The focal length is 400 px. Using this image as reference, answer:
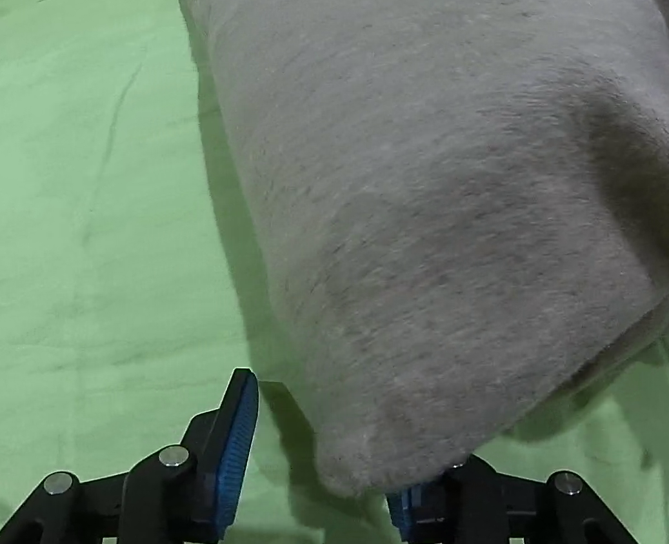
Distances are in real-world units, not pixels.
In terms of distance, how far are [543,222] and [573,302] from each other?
0.018 m

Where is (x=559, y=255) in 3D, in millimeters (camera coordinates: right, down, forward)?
(48, -4, 75)

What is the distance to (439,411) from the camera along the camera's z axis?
0.074 metres

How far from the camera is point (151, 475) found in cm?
6.7

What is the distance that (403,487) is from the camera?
7.5 cm

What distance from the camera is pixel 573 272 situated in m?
0.074

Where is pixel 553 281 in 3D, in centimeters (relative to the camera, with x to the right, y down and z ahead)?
(4.6, 0.2, 7.5)

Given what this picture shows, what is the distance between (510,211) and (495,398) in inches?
1.50

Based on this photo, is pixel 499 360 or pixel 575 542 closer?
pixel 575 542

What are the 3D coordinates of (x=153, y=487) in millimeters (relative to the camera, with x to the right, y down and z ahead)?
(-35, 42, 64)

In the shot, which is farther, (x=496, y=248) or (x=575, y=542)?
(x=496, y=248)

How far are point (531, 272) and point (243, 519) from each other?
115 millimetres

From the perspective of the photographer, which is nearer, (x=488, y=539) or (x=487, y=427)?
(x=488, y=539)

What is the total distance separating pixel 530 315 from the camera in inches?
2.95

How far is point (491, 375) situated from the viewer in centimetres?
7.4

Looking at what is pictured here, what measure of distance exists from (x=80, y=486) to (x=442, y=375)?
82 millimetres

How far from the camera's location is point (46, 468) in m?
0.103

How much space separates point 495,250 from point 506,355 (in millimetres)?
22

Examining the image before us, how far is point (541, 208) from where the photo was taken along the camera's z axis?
2.95 inches

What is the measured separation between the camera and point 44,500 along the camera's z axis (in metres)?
0.055

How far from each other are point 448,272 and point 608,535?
6.4 cm
